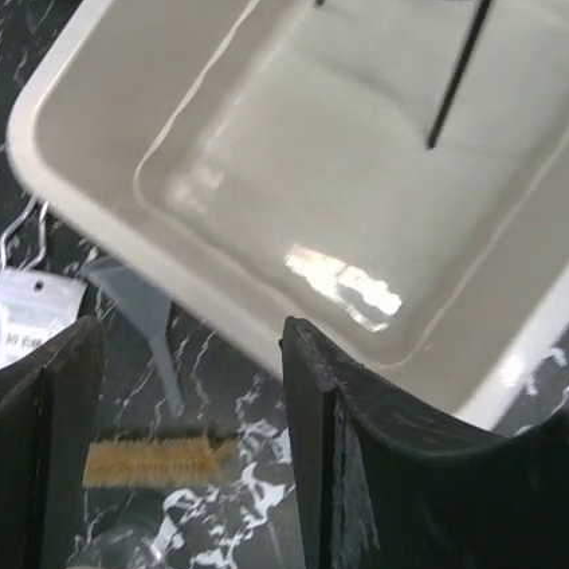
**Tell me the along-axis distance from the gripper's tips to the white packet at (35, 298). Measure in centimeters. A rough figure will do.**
14 cm.

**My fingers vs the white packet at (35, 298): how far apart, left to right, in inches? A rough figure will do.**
4 in left.

